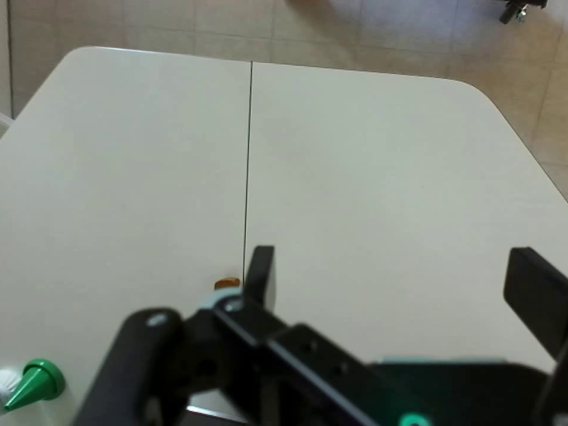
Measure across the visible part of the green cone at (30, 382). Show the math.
Real size: about 6.0 cm
Opposite edges: (26, 365), (36, 401)
Size in the image = sqrt((36 - 26)^2 + (401 - 365)^2) = 37 px
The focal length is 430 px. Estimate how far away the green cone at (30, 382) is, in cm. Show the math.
Depth = focal length * real size / size in the image = 430 * 6.0 / 37 = 69.7 cm
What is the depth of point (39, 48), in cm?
130.0
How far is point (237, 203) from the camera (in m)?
0.508
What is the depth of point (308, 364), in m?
0.086
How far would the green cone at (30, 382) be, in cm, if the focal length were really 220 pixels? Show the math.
Depth = focal length * real size / size in the image = 220 * 6.0 / 37 = 35.7 cm
